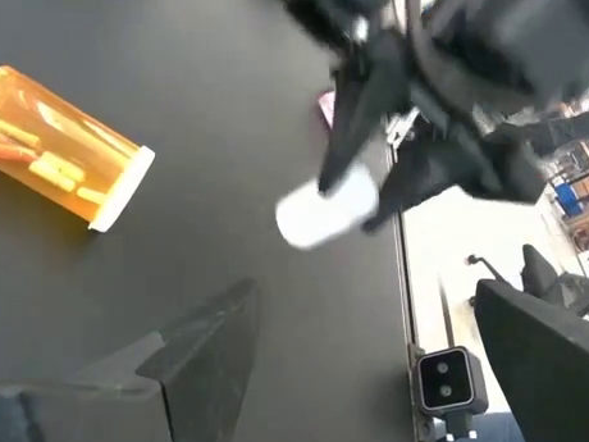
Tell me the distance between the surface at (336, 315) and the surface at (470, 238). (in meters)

I'd say 2.917 metres.

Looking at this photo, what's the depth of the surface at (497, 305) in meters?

It's about 0.090 metres away.

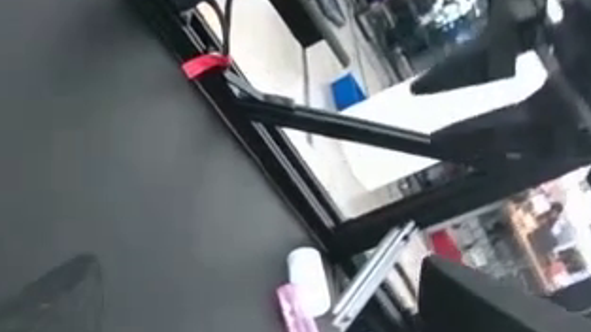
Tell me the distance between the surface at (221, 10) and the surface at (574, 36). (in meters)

I'd say 0.369 metres.

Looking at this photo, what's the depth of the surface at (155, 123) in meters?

It's about 0.481 metres away.

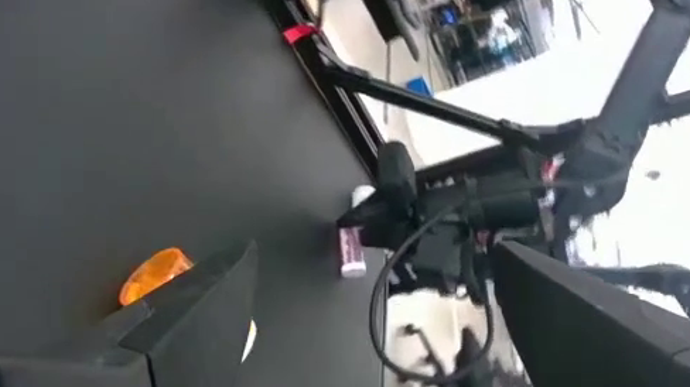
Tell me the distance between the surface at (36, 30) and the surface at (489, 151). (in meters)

I'd say 0.560 metres.

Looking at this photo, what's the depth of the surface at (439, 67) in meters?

It's about 4.996 metres away.

